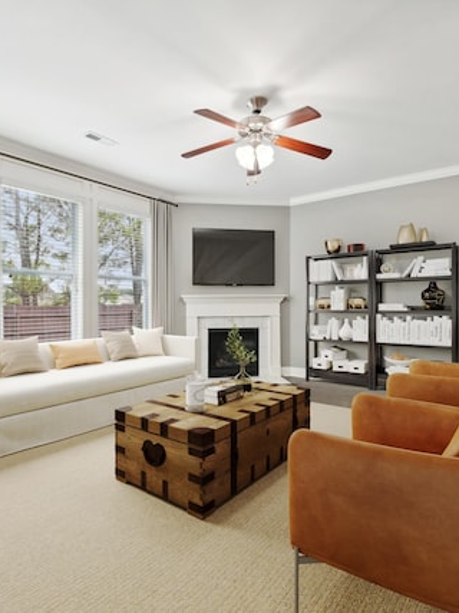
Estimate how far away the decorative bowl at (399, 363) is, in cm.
470.3
